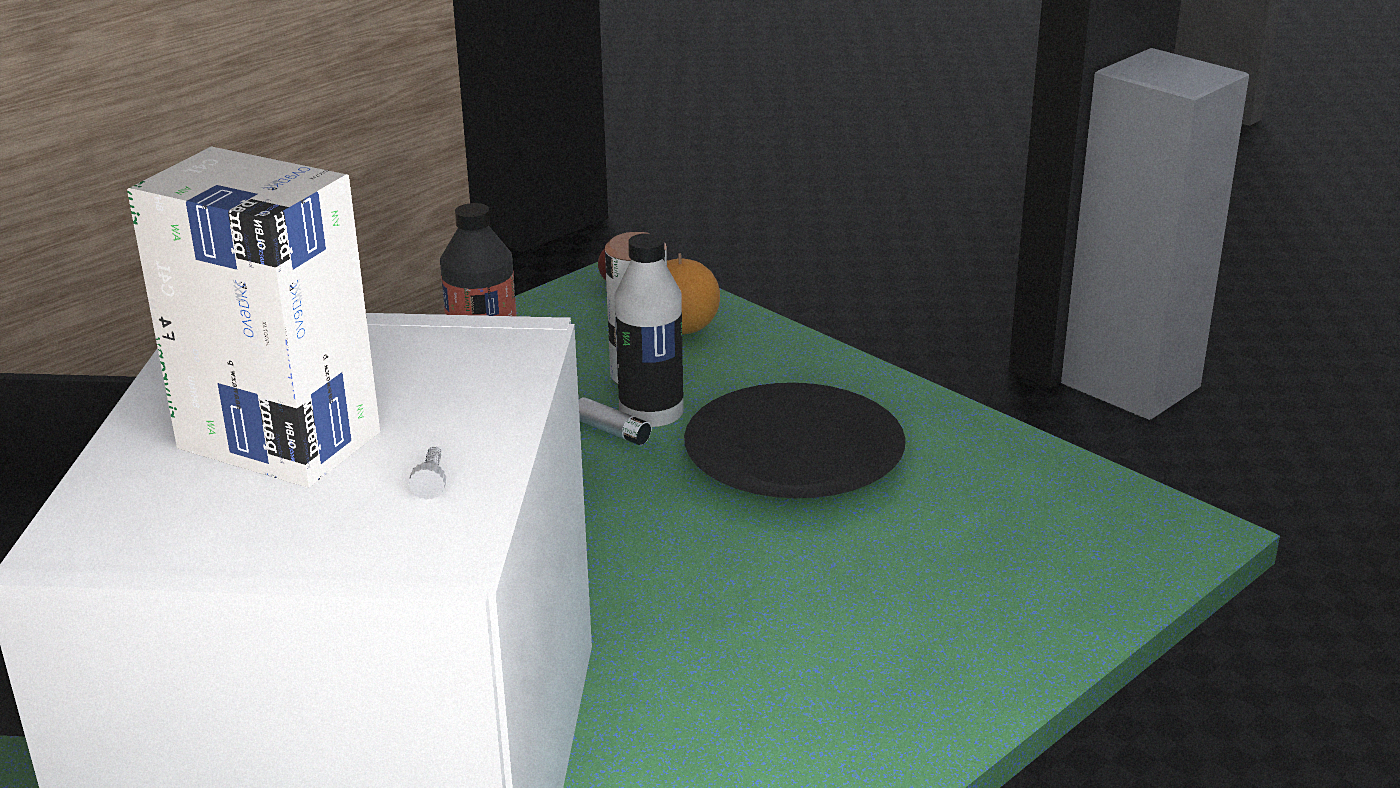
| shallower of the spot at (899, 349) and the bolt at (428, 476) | bolt at (428, 476) |
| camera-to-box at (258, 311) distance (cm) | 87 |
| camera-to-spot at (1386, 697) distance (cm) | 230 |
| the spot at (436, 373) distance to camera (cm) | 103 |
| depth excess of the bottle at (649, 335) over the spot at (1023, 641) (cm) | 21 |
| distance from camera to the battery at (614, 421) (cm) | 144 |
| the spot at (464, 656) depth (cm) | 85 |
